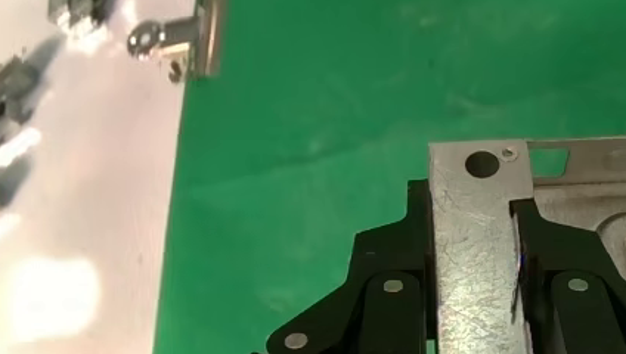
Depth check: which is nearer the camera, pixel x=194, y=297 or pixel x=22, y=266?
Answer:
Pixel x=194, y=297 is closer.
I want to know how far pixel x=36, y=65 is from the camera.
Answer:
The camera is 0.717 m from pixel x=36, y=65.
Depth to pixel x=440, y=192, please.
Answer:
It's 0.152 m away.
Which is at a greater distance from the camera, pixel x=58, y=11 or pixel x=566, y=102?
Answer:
The farther one is pixel x=58, y=11.
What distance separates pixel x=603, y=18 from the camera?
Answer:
About 0.250 m from the camera.
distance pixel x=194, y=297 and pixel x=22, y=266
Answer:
Around 0.348 m, point to point.
